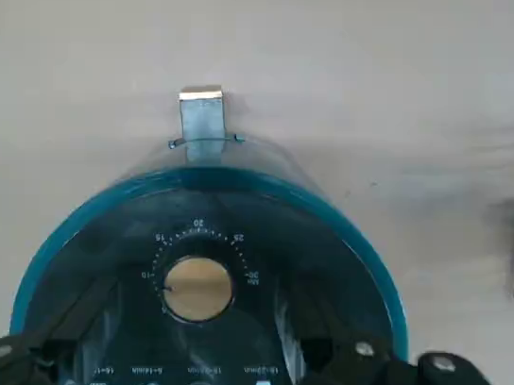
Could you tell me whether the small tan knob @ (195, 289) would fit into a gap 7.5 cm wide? Yes.
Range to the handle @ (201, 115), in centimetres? That's 29 cm.
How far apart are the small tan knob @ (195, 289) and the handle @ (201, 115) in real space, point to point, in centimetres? 17 cm
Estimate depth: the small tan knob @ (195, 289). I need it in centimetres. Close to 16 cm.
